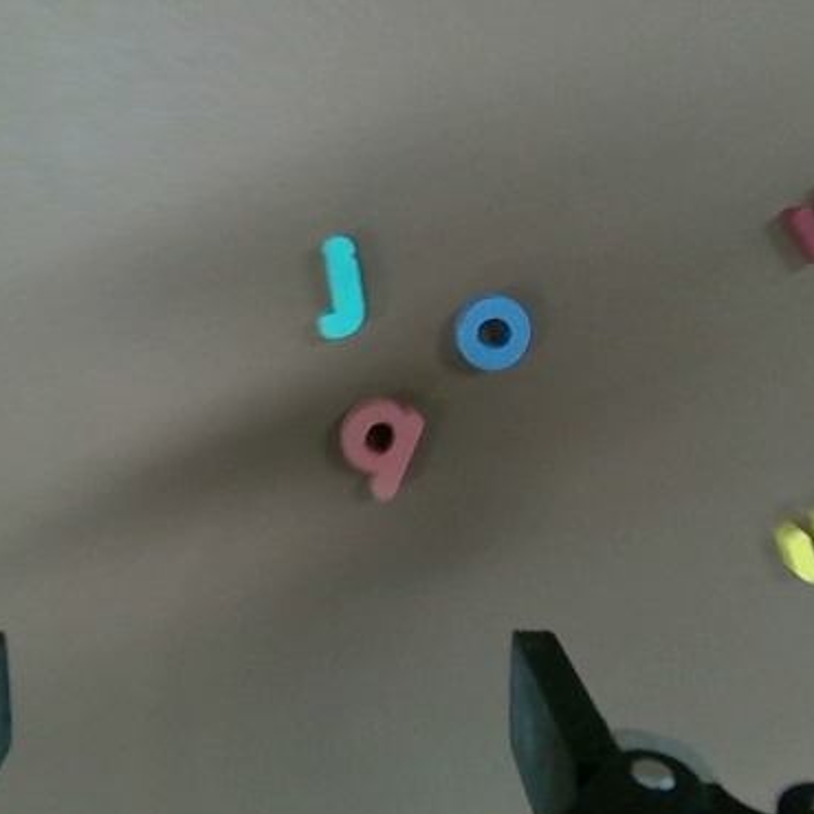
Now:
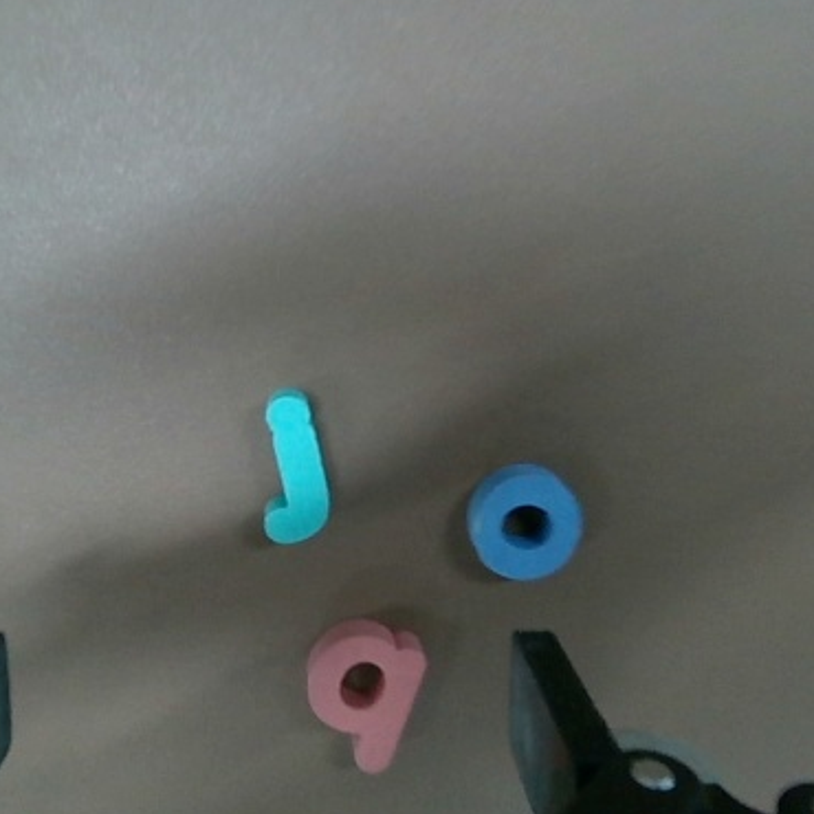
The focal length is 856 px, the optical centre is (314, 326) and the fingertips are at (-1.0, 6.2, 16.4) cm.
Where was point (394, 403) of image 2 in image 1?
[409, 246]
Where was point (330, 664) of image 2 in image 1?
[358, 423]
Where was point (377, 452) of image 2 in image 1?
[396, 279]
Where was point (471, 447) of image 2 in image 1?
[459, 279]
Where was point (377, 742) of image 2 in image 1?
[388, 478]
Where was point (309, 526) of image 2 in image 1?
[350, 327]
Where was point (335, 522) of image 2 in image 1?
[368, 324]
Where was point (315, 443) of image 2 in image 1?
[357, 269]
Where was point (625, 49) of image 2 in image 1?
[573, 14]
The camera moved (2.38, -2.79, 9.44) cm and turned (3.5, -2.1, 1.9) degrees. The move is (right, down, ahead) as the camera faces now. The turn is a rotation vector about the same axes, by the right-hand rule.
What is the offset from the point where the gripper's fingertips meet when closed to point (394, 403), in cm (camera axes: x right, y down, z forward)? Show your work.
Match in image 1: (409, 246)
Lens distortion: small
With the camera's turn undone = (409, 246) rotated by (-3.5, 2.1, -1.9) degrees = (439, 295)
Shift in y = 295 - 403 = -108 px
Pixels from centre = 295 - 326 = -31 px
Depth = (focal length * move down - pixels from centre * move ahead) / shift = (856 * (-2.79) - (-31) * 9.44) / (-108) = (-2388.24 - (-292.64)) / (-108) = -2095.6 / (-108) = 19.4 cm
Right of the camera = (x - centre x) * depth / focal length = (394 - 314) * 19.4 / 856 = 1.8 cm
Down from the camera = (y - centre y) * depth / focal length = (403 - 326) * 19.4 / 856 = 1.7 cm
From the fingertips = (right, down, depth) - fingertips = (1.8, 1.7, 19.4) - (-1.0, 6.2, 16.4) = (2.8, -4.5, 3.0) cm
Between the fingers? no
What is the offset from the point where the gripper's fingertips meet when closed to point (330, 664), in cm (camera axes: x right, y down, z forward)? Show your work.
Match in image 1: (358, 423)
Lens distortion: small
With the camera's turn undone = (358, 423) rotated by (-3.5, 2.1, -1.9) degrees = (394, 475)
Shift in y = 475 - 664 = -189 px
Pixels from centre = 475 - 326 = 149 px
Depth = (focal length * move down - pixels from centre * move ahead) / shift = (856 * (-2.79) - 149 * 9.44) / (-189) = (-2388.24 - 1406.56) / (-189) = -3794.8 / (-189) = 20.1 cm
Right of the camera = (x - centre x) * depth / focal length = (330 - 314) * 20.1 / 856 = 0.4 cm
Down from the camera = (y - centre y) * depth / focal length = (664 - 326) * 20.1 / 856 = 7.9 cm
From the fingertips = (right, down, depth) - fingertips = (0.4, 7.9, 20.1) - (-1.0, 6.2, 16.4) = (1.4, 1.7, 3.7) cm
Between the fingers? no
